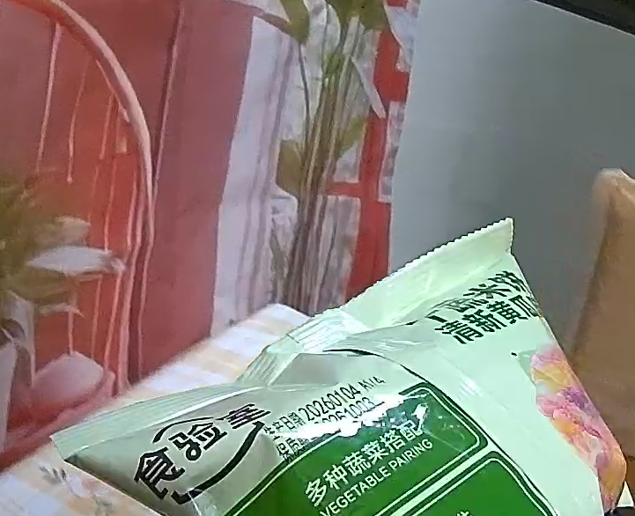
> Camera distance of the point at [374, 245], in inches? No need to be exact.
37 in
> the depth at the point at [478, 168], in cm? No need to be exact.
135 cm
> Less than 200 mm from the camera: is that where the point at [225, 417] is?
Yes
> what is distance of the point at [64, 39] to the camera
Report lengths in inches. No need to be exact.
16 in
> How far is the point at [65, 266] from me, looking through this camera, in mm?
474 mm
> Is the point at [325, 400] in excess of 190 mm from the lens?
No
